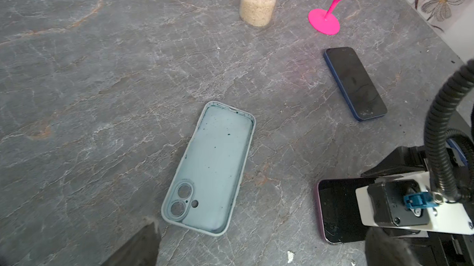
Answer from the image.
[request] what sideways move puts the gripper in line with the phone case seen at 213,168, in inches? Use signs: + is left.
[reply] 2.3
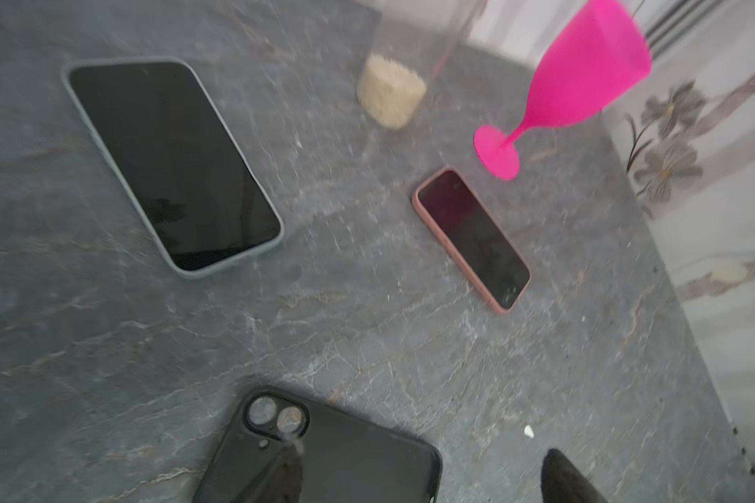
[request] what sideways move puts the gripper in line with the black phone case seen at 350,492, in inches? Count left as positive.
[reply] 1.8
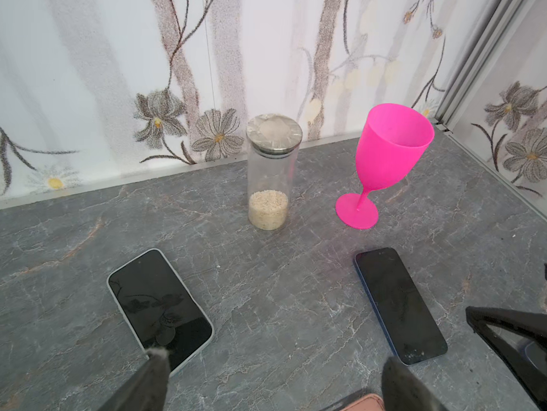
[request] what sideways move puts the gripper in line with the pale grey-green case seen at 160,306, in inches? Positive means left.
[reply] 5.5
